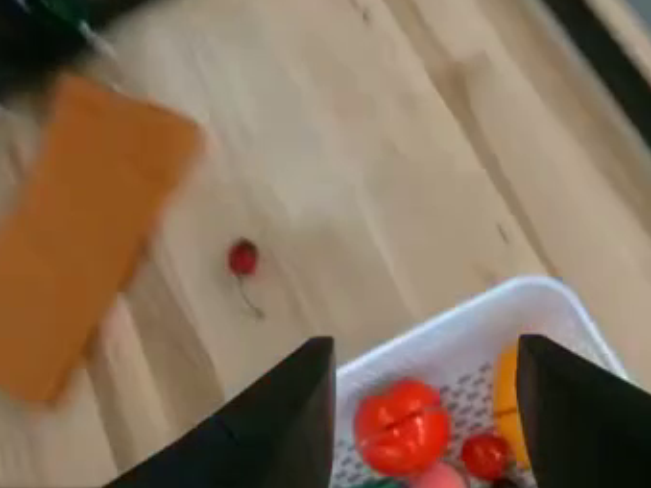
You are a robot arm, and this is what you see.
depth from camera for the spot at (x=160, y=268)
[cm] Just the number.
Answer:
45.6
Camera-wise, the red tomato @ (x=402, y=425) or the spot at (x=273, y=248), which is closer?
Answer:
red tomato @ (x=402, y=425)
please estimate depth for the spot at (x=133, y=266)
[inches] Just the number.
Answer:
18.1
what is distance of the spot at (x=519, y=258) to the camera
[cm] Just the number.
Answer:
38.8
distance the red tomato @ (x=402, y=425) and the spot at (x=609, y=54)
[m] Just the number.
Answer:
0.277
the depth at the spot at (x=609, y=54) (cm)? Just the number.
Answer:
40.2
